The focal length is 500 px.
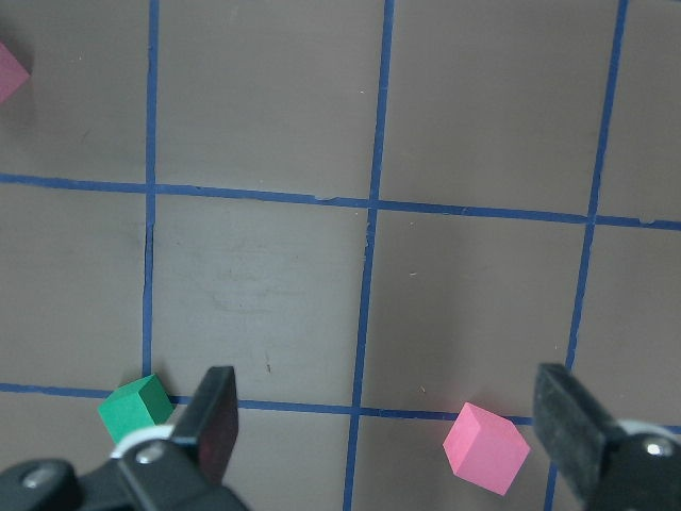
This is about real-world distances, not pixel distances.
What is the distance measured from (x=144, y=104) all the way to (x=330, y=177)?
0.677ft

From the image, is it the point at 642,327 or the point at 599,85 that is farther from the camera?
the point at 642,327

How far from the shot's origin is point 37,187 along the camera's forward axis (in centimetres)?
52.6

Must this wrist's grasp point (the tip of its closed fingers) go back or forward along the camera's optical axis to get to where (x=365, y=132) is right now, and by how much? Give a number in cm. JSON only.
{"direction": "forward", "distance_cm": 36.5}

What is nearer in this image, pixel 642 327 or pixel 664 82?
pixel 664 82

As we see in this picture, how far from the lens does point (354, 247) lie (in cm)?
54.2

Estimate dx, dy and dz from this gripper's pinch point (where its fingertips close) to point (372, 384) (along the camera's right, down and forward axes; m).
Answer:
(0.016, 0.110, 0.406)

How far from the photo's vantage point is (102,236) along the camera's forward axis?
535mm

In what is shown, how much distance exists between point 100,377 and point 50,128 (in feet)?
0.901

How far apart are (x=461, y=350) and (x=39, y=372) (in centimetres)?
47.3

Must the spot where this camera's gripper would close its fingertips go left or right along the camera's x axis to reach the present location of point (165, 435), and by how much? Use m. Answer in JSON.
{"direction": "left", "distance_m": 0.053}

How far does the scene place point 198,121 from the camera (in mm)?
519

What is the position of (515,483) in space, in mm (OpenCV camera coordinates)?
(196, 271, 585)

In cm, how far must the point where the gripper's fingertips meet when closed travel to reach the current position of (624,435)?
7.1

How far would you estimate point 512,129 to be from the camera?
0.526 meters

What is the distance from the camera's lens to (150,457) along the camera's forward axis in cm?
9.7

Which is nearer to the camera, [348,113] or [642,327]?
[348,113]

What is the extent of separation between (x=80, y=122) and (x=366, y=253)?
0.330m

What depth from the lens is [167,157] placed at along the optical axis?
1.718 feet

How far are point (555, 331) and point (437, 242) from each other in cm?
17.0

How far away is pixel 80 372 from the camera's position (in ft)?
1.825

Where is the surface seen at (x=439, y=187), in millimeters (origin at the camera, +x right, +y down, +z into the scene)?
(97, -71, 534)

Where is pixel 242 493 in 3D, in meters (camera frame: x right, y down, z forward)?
(-0.125, 0.281, 0.582)

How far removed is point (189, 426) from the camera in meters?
0.111

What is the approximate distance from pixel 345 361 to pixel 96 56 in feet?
1.359
